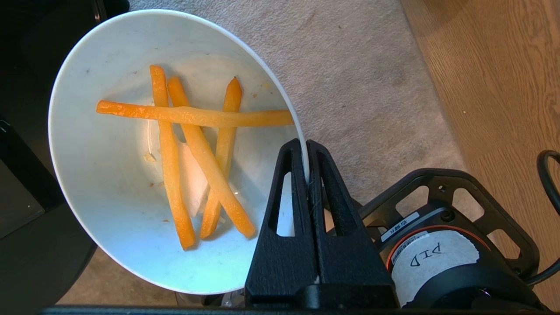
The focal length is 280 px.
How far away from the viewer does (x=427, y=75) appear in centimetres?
69.4

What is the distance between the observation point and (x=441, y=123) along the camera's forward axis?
735 millimetres

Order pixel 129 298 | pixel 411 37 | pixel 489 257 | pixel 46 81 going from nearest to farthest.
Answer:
pixel 489 257
pixel 46 81
pixel 411 37
pixel 129 298

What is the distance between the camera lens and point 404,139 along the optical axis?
75.3 centimetres

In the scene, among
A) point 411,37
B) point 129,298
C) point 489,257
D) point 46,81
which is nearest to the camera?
point 489,257

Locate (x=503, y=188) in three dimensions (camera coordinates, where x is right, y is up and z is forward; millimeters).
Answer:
(604, -80, 764)

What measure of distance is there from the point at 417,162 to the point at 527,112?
0.984 feet

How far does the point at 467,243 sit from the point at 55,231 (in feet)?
1.568

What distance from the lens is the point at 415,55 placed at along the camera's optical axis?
679 millimetres

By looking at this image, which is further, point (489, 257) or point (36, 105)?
point (36, 105)

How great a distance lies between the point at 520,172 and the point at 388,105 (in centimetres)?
42.0

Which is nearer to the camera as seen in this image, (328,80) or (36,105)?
(36,105)

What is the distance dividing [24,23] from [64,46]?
0.152ft

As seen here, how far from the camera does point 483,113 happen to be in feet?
2.392

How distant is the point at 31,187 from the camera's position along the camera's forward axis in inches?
14.14

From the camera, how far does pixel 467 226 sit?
0.239 meters

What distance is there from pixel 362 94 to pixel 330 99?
80 millimetres

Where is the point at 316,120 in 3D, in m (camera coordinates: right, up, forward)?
(0.091, 0.102, 0.746)

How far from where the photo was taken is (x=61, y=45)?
0.309 meters

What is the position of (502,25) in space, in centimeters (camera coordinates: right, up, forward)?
(52.2, 31.8, 66.5)

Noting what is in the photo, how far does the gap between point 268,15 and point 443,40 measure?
1.374 feet

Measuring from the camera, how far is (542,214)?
0.776m
